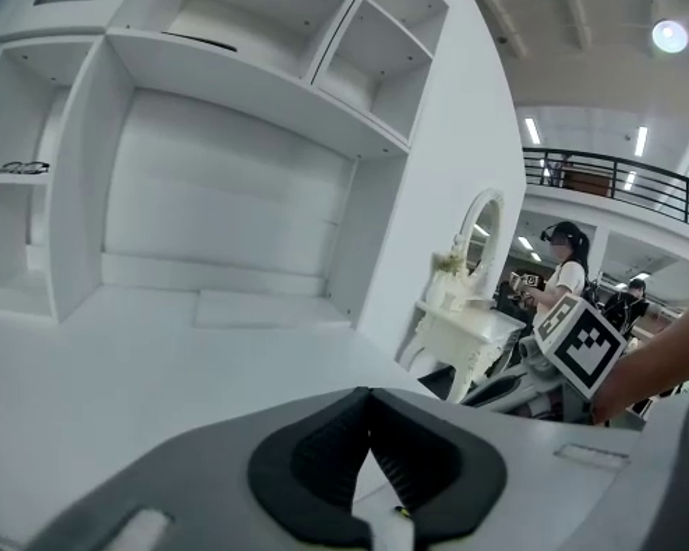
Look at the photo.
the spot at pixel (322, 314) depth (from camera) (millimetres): 612
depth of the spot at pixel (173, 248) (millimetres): 500
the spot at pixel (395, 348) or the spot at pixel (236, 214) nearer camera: spot at pixel (236, 214)
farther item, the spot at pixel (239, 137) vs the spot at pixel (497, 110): spot at pixel (497, 110)
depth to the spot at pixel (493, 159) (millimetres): 1155
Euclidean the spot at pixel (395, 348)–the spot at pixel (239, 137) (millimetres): 1199
